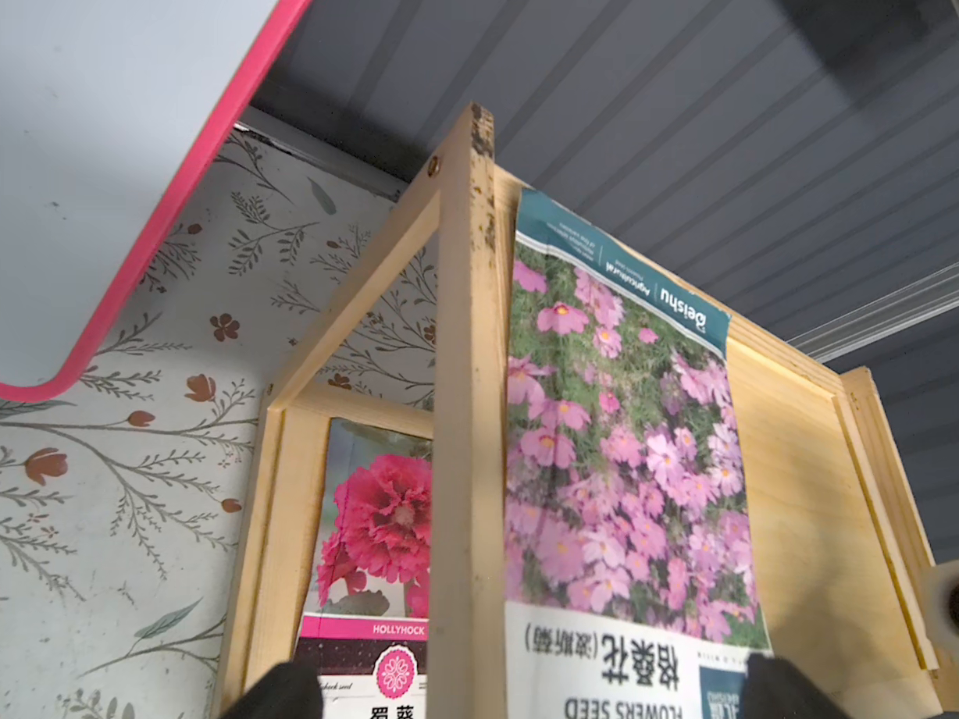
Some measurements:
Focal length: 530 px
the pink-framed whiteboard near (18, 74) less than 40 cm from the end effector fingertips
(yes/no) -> yes
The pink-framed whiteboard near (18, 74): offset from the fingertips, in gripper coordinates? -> 15.6 cm left, then 9.6 cm up, then 12.3 cm forward
